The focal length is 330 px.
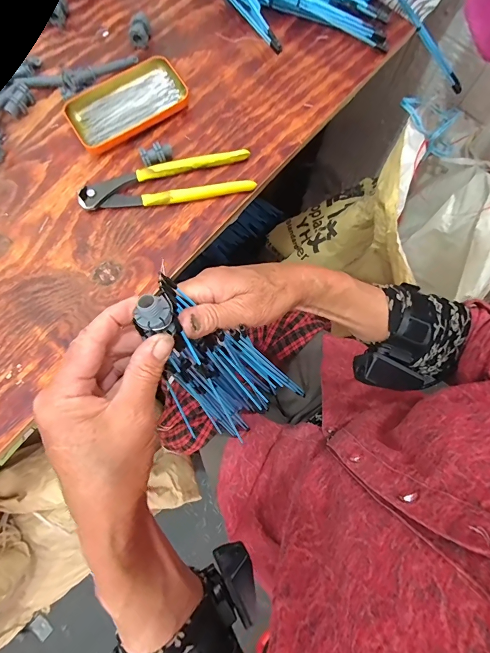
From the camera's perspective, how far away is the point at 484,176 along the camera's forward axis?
540mm

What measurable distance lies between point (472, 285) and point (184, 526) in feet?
3.281

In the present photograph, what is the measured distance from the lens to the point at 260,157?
1.356 feet

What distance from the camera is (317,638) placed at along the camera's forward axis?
20.0 centimetres

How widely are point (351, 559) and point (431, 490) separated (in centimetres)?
6.7

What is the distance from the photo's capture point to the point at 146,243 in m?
0.394

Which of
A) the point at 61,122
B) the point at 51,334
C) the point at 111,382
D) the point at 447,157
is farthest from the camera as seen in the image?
the point at 447,157

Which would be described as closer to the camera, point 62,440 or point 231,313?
point 62,440

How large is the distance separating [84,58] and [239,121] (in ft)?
0.770

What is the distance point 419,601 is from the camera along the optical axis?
166 millimetres

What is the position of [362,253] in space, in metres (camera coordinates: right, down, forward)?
(0.256, -0.160, 0.733)

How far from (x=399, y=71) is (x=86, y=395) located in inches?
37.00

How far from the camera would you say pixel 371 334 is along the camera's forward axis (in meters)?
0.340

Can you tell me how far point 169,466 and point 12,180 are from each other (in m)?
0.654

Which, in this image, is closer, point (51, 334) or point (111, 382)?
point (111, 382)

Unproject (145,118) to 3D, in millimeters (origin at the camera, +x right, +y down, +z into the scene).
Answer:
(-124, -261, 419)

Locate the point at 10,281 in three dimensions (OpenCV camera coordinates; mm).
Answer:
(-272, -52, 388)

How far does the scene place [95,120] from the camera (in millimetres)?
425

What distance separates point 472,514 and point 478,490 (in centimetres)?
1.6

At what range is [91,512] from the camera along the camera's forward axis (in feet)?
0.619

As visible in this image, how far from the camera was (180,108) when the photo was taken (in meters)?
0.427

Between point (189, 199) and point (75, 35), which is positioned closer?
point (189, 199)

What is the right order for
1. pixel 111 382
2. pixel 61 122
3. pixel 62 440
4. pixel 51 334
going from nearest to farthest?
1. pixel 62 440
2. pixel 111 382
3. pixel 51 334
4. pixel 61 122
